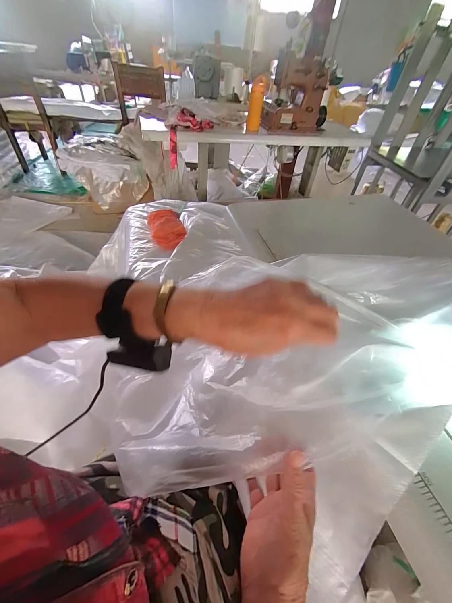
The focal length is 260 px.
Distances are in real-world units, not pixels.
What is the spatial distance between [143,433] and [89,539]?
0.146m

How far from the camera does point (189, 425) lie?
323 mm

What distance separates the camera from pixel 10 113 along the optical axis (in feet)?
6.579

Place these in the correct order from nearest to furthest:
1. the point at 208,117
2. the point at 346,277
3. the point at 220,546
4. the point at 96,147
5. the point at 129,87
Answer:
1. the point at 220,546
2. the point at 346,277
3. the point at 208,117
4. the point at 96,147
5. the point at 129,87

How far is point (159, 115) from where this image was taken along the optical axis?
1211 mm

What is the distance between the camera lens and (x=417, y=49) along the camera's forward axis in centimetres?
136.5

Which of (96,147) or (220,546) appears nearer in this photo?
(220,546)

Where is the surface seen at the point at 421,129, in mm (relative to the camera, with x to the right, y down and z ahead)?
(1192, -1049, 1585)

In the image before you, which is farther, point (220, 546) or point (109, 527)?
point (220, 546)

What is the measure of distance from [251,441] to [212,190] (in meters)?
1.961

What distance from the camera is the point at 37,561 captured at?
167 mm

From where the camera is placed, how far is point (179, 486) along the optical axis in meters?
0.268

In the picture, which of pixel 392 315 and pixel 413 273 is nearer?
pixel 392 315

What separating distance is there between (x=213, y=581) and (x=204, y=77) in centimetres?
207.8

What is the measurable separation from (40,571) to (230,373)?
243 millimetres

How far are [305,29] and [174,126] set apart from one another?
37.53 inches

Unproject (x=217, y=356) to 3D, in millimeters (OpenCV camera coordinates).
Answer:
(-13, 83, 397)

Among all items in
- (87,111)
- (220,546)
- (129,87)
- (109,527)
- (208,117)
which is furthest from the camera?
(87,111)

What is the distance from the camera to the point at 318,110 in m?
1.258

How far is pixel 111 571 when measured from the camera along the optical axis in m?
0.179

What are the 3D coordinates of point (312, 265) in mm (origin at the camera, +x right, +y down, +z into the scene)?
(143, -60, 428)

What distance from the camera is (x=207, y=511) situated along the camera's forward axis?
354 millimetres

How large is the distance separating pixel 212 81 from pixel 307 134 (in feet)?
2.445
